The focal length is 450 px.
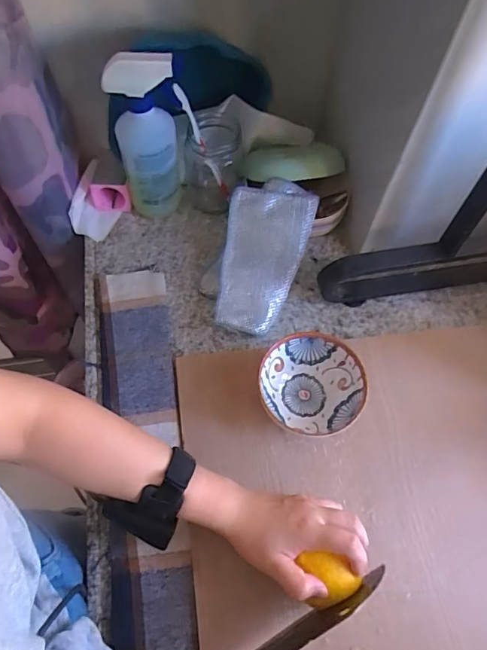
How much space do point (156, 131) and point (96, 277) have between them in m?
0.194

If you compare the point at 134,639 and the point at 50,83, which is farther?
the point at 50,83

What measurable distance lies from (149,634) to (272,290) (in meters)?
0.385

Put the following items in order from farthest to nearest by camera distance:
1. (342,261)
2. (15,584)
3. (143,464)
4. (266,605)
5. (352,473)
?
(342,261), (352,473), (266,605), (143,464), (15,584)

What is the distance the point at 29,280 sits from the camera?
2.360 ft

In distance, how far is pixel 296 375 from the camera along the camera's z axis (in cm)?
51.2

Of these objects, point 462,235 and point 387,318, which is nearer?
point 462,235

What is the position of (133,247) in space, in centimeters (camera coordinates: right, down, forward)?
(-15.5, -10.6, 62.1)

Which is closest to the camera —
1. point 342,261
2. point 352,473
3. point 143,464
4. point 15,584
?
point 15,584

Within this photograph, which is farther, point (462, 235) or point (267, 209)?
point (267, 209)

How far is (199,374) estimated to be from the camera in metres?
0.521

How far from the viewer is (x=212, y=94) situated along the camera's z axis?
0.584 m

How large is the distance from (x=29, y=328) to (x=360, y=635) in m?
0.652

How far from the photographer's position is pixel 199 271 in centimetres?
60.0

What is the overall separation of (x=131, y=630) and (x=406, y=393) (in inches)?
14.96

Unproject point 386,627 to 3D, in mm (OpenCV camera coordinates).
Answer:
(131, 280, 406)

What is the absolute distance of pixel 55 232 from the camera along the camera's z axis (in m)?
0.615

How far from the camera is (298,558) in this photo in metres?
0.380

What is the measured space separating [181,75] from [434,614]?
628mm

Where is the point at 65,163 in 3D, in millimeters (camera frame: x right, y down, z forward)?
(-237, -211, 591)

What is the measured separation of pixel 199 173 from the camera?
664 mm

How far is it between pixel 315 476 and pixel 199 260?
31.6 centimetres

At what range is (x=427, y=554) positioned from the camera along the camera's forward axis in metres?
0.439
